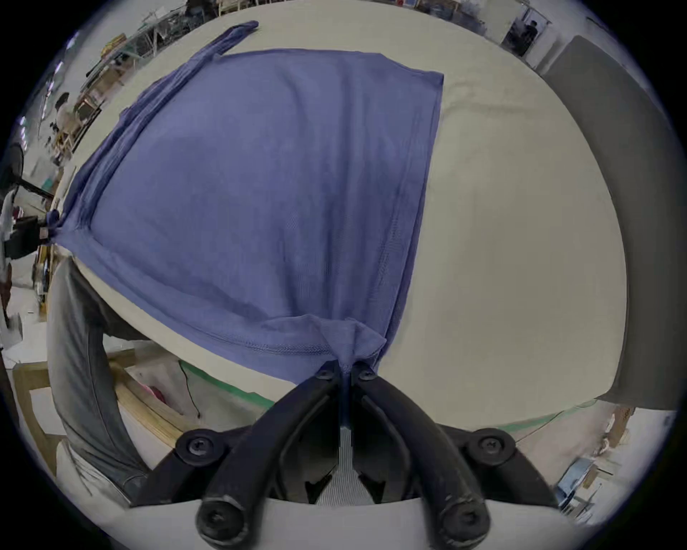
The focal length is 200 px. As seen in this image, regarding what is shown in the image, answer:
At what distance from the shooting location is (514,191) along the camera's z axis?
20.88 inches

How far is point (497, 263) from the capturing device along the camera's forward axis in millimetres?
528
